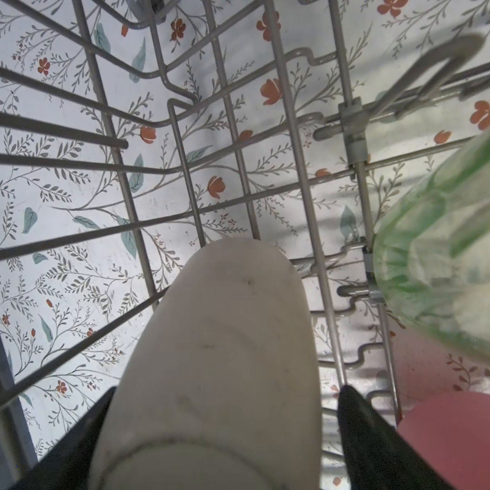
> In the picture from the camera on the wrist, what's the up/down difference between the beige cup @ (220, 323) and the gripper's direction line?
3.0 centimetres up in the tool frame.
> how far is the beige cup @ (220, 323) off the gripper centerline, left or right?
0.2 centimetres left, approximately.
